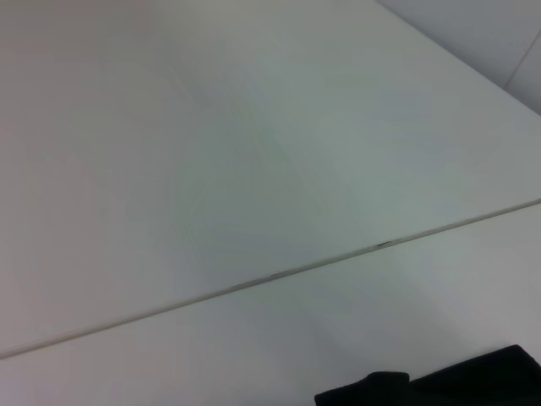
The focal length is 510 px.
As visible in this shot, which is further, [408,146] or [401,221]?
[408,146]

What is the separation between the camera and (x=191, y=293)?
32.7 centimetres

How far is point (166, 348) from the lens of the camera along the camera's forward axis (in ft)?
0.963

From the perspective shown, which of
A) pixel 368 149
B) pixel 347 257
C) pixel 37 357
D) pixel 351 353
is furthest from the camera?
pixel 368 149

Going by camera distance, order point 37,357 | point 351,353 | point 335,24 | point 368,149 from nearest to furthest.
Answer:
point 37,357 → point 351,353 → point 368,149 → point 335,24

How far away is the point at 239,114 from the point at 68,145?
17.0cm

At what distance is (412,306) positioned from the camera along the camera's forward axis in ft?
1.239

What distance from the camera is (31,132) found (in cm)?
39.8

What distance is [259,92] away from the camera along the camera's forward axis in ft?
1.804

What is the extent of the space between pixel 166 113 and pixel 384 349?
27.7cm

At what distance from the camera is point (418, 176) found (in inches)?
20.33

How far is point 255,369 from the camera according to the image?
30.1 centimetres

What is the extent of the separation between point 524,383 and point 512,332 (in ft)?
0.171

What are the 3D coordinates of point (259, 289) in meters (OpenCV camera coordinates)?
(-0.003, 0.057, 0.346)

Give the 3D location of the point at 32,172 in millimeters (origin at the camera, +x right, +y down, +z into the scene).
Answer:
(-164, -24, 366)

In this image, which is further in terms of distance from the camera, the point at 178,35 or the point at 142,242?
the point at 178,35

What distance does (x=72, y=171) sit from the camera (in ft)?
1.241

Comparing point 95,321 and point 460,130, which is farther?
point 460,130

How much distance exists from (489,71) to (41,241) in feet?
2.407

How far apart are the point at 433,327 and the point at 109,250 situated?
0.752 ft

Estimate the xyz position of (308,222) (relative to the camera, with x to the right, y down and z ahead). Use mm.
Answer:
(35, 14, 412)

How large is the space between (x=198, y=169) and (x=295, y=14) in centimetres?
42.9

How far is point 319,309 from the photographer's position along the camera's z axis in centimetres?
34.8
